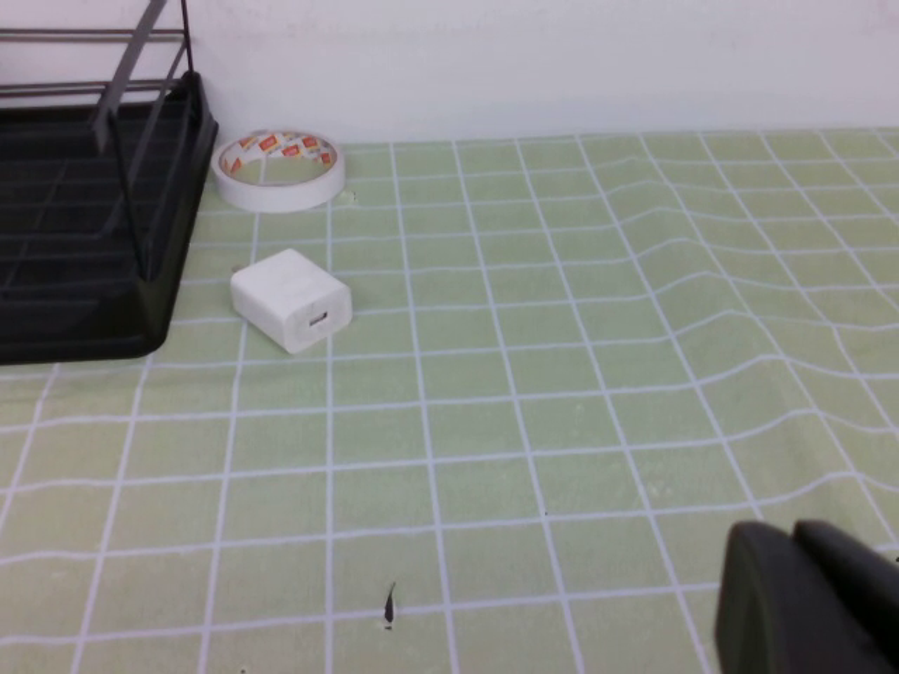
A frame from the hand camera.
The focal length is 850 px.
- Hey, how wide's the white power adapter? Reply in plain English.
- About 2.4 in, judging by the image.
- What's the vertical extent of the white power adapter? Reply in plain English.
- Its top is 1.1 in up.
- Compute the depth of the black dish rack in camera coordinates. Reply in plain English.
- 22.0 in from the camera.
